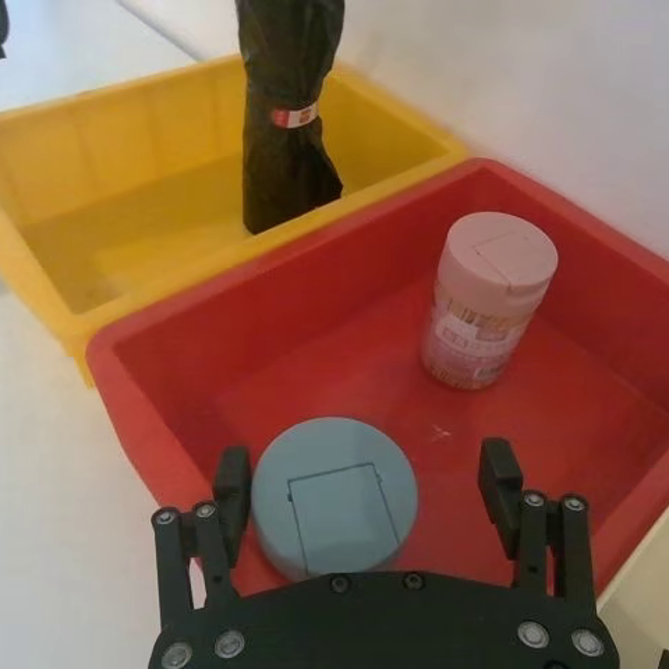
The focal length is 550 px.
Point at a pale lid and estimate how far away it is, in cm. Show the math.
Position in the image: (498, 251)
Edges: (445, 249), (550, 278)
Apparent size = sqrt((550 - 445)^2 + (278 - 249)^2) = 109 px
Actual size: about 4.6 cm
Depth = focal length * actual size / apparent size = 550 * 4.6 / 109 = 23.2 cm
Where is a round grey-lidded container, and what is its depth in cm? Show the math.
Position in the image: (335, 496)
Edges: (253, 506), (416, 484)
Apparent size = sqrt((416 - 253)^2 + (506 - 484)^2) = 164 px
Actual size: about 4.8 cm
Depth = focal length * actual size / apparent size = 550 * 4.8 / 164 = 16.1 cm
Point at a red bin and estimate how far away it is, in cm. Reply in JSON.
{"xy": [133, 390], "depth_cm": 19.4}
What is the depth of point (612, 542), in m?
0.172
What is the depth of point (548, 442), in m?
0.274
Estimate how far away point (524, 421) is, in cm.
28.1
